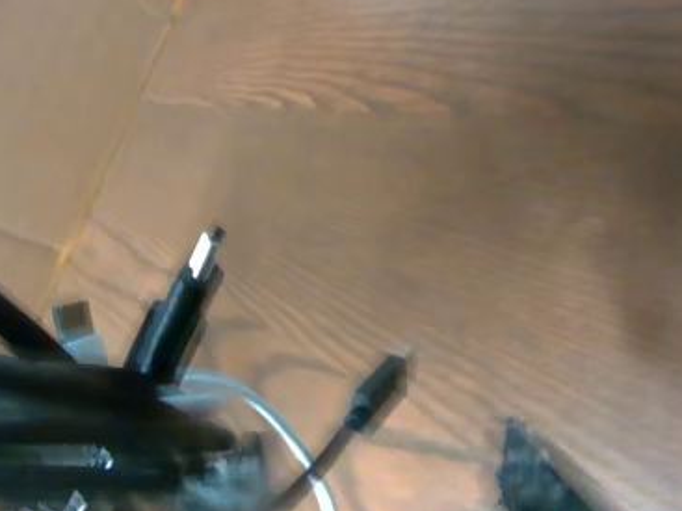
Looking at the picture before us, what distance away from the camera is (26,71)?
33.12 inches

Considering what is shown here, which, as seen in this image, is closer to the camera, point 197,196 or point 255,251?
point 255,251

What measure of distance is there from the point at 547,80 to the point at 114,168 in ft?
2.339

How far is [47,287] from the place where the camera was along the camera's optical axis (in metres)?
0.915

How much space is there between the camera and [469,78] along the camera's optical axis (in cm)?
38.3

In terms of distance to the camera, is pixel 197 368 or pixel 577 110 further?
pixel 197 368

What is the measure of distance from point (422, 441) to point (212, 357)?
242mm

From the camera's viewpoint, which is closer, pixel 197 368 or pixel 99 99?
pixel 197 368

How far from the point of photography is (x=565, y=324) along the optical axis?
0.902 feet

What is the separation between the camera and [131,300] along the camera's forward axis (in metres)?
0.673

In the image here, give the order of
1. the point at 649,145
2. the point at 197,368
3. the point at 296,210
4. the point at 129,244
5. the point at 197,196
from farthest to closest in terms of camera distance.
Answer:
the point at 129,244
the point at 197,196
the point at 197,368
the point at 296,210
the point at 649,145

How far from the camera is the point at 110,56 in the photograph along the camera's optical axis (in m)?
0.895

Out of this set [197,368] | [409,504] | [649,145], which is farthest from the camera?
[197,368]

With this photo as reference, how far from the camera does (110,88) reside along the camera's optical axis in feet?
2.967

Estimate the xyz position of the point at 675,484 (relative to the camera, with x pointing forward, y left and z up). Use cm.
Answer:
(21.8, -12.6, -8.6)

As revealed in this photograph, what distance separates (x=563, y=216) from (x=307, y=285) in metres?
0.200

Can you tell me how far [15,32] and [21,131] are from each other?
0.128 metres

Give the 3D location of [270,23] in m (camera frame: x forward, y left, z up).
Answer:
(0.652, 0.074, 0.247)

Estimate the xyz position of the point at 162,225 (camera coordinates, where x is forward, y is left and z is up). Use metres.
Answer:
(0.683, 0.198, 0.033)

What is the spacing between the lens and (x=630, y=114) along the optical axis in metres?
0.287

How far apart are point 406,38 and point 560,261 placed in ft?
0.789

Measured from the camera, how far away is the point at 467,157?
361 mm

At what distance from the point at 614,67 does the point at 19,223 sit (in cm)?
83.0
